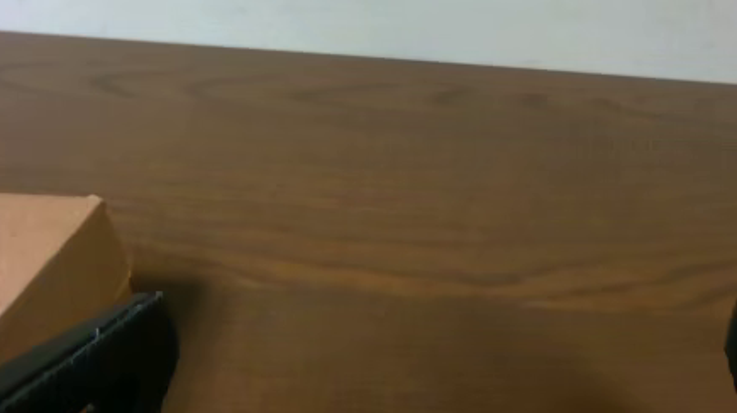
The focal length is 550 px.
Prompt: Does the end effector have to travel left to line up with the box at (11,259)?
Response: yes

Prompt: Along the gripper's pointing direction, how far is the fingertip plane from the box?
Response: approximately 7.9 centimetres

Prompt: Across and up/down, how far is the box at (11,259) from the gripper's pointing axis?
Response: left by 14.6 centimetres / down by 4.6 centimetres

